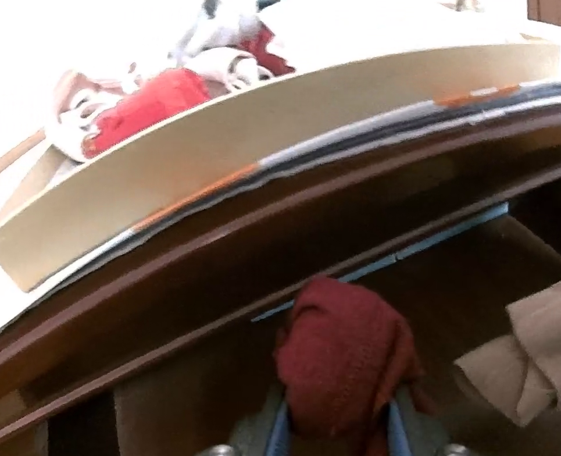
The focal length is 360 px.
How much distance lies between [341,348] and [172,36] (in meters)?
0.210

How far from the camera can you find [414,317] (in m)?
0.232

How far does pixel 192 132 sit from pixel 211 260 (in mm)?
41

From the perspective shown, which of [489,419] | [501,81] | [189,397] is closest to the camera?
[501,81]

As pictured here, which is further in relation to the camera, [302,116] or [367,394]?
[302,116]

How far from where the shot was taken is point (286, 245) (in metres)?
0.124

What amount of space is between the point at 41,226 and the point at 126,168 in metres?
0.037

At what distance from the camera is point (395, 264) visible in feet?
0.899

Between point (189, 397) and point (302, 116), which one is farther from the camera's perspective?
point (189, 397)

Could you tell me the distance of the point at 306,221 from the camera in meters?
0.119

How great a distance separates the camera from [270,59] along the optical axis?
204mm

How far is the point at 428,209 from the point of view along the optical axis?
14.2 centimetres

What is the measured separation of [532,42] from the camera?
126 mm

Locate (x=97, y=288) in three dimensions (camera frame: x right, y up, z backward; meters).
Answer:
(-0.062, -0.017, -0.106)

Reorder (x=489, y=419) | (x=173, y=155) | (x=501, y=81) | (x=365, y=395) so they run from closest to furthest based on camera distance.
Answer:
1. (x=365, y=395)
2. (x=173, y=155)
3. (x=501, y=81)
4. (x=489, y=419)

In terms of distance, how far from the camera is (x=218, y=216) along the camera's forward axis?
0.114 meters

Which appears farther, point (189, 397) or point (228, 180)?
point (189, 397)

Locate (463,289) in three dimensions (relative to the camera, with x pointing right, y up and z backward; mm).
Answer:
(136, -43, -238)

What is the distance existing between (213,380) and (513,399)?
0.195 m

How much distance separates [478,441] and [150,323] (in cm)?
18.2

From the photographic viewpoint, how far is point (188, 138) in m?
0.108

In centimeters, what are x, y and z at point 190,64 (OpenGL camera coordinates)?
(-5.8, 10.3, -20.1)

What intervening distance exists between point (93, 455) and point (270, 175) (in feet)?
0.676
